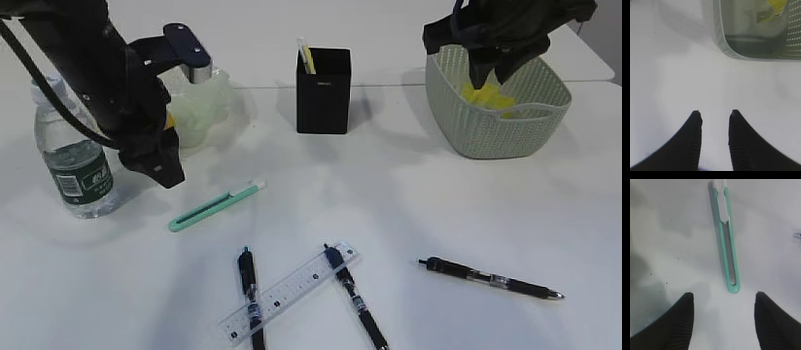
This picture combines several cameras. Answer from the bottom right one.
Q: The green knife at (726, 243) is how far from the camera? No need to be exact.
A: 20 cm
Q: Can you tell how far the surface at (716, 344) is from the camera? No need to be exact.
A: 22 cm
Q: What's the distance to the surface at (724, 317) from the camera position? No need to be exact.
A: 21 cm
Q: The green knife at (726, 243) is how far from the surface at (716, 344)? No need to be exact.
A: 12 cm
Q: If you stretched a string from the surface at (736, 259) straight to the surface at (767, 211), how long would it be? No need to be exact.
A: 6 cm
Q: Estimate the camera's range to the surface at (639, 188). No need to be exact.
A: 20 cm
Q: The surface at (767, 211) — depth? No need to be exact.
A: 19 cm
